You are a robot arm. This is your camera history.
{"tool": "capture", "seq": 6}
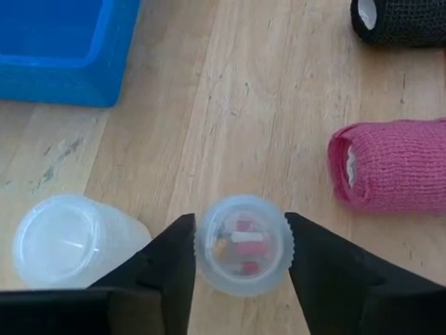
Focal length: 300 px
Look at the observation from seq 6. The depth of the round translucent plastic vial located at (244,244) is 10 centimetres.
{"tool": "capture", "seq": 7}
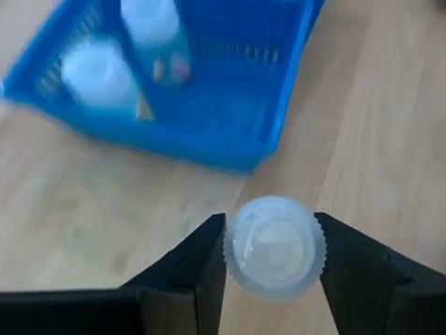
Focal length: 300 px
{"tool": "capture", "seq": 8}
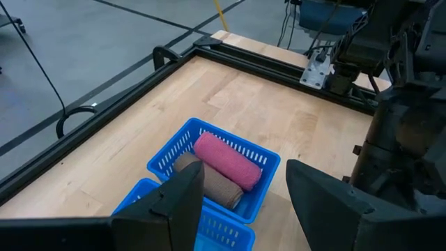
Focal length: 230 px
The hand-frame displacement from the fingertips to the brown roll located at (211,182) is 3 centimetres to the left, 12 centimetres down and 16 centimetres forward.
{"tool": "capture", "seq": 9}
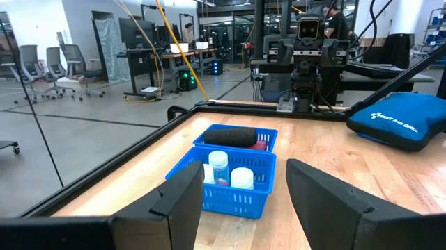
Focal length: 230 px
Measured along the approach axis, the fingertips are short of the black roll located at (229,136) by 31 centimetres.
